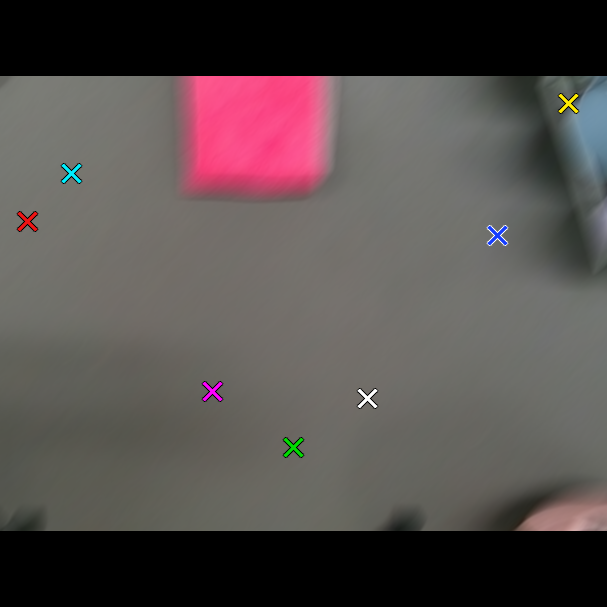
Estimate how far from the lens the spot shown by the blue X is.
Roughly 54.9 centimeters from the viewpoint.

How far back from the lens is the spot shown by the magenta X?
Close to 57.2 centimeters.

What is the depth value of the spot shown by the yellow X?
Close to 51.1 centimeters.

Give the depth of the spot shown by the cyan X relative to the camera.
The camera is 52.8 centimeters from the spot shown by the cyan X.

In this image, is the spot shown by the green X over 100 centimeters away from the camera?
No

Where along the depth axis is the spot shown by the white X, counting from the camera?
Estimated at 57.6 centimeters.

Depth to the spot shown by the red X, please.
It's roughly 53.6 centimeters from the lens.

